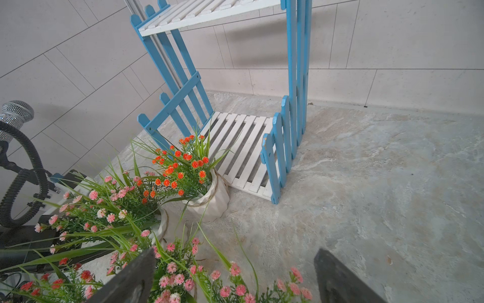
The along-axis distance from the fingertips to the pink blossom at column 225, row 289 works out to 0.030 metres.
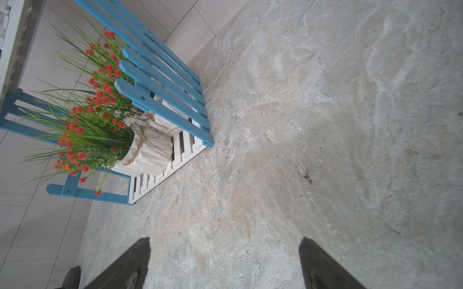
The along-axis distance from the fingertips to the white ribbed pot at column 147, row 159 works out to 0.220 metres.
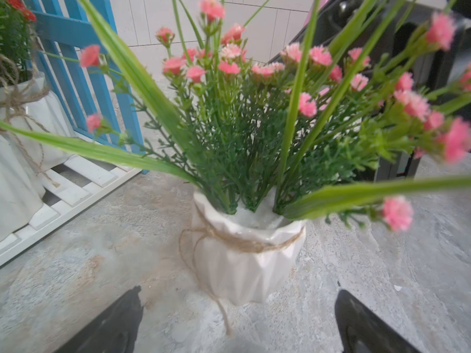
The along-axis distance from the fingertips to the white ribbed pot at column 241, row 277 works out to 0.025 metres.
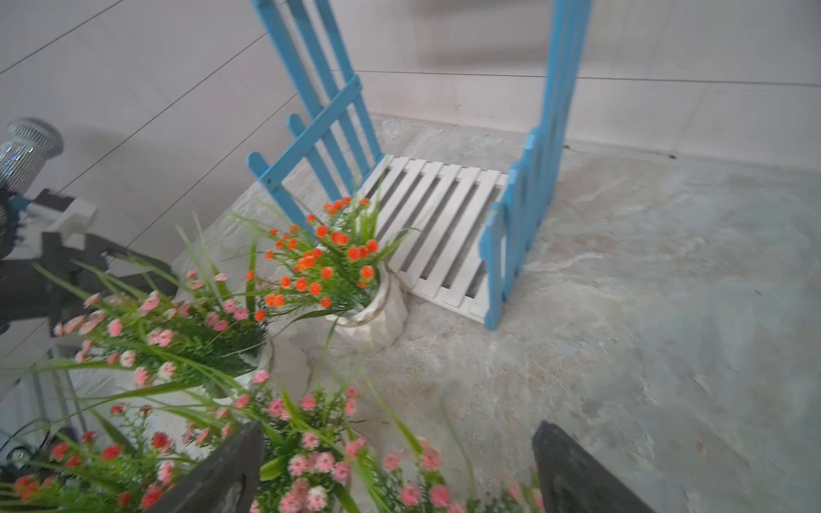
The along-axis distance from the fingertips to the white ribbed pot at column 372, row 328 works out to 0.187 metres.
